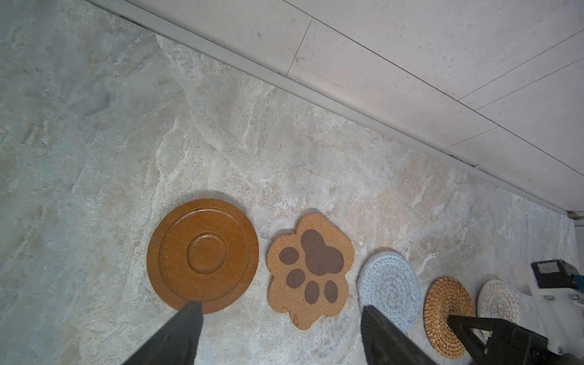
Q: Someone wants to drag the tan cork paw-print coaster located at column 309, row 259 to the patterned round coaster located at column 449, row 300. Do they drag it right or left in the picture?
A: Right
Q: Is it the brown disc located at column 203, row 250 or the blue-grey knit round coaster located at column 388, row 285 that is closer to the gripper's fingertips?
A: The brown disc
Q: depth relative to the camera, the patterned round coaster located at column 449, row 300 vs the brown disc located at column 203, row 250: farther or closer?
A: Farther
